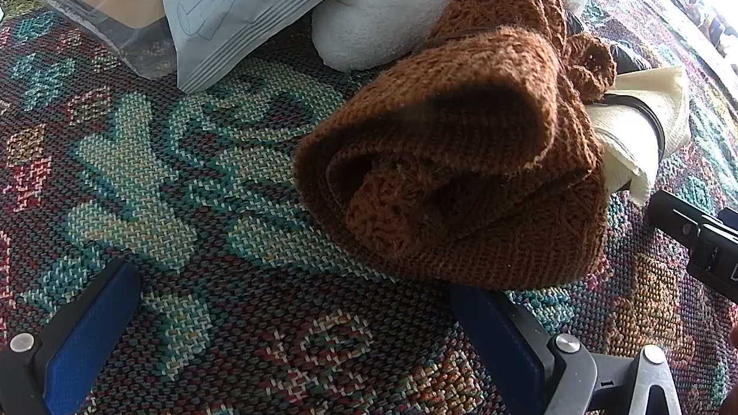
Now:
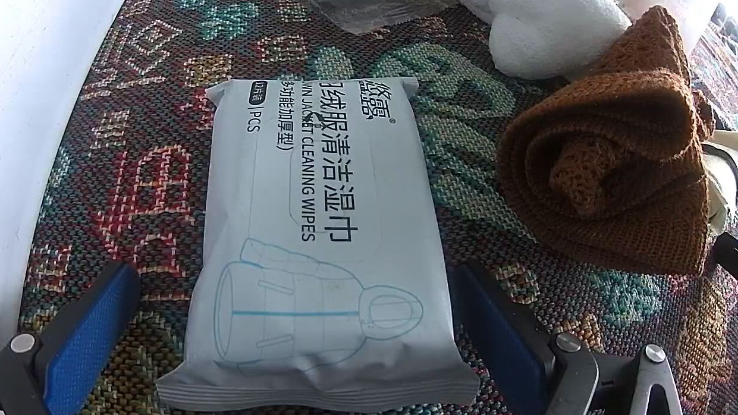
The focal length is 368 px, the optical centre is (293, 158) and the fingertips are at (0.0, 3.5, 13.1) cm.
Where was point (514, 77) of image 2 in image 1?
[348, 71]
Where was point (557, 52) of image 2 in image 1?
[386, 28]
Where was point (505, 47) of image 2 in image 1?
[326, 38]
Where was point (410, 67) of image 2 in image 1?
[215, 95]
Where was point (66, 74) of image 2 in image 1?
out of view
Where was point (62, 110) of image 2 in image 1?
out of view
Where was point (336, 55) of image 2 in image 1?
[137, 101]
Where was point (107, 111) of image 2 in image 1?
out of view
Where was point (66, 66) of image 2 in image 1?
out of view
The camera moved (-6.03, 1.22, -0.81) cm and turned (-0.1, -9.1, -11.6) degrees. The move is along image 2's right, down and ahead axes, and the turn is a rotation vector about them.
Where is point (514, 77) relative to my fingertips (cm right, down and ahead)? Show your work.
In image 1: (348, 71)
Lens distortion: too large to triangulate
Estimated depth ~ 17.1 cm
Right of the camera ~ 12.1 cm
Down from the camera ~ -4.4 cm
Offset = (right, down, depth) - fingertips = (12.1, -4.4, 17.1) - (0.0, 3.5, 13.1) = (12.1, -7.9, 4.0) cm
Would the fingertips close on that exact spot? no
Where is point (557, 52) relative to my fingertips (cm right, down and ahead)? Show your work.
In image 1: (386, 28)
Lens distortion: too large to triangulate
Estimated depth ~ 13.8 cm
Right of the camera ~ 12.8 cm
Down from the camera ~ -5.1 cm
Offset = (right, down, depth) - fingertips = (12.8, -5.1, 13.8) - (0.0, 3.5, 13.1) = (12.8, -8.6, 0.7) cm
Would the fingertips close on that exact spot? no
